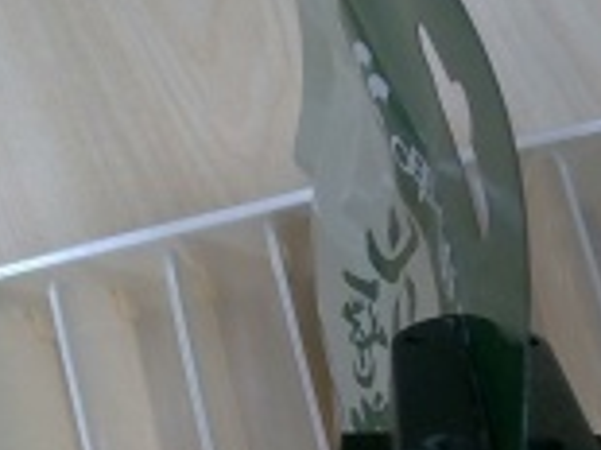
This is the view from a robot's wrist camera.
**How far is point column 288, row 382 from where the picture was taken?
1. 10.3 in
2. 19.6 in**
1. 10.3 in

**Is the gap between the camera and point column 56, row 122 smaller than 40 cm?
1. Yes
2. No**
1. Yes

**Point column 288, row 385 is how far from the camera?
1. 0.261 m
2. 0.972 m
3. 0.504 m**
1. 0.261 m

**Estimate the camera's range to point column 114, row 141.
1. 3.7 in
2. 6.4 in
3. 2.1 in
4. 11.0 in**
4. 11.0 in

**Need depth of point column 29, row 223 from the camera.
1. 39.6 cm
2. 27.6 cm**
2. 27.6 cm

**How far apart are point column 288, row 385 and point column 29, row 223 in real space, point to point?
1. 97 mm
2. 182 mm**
1. 97 mm

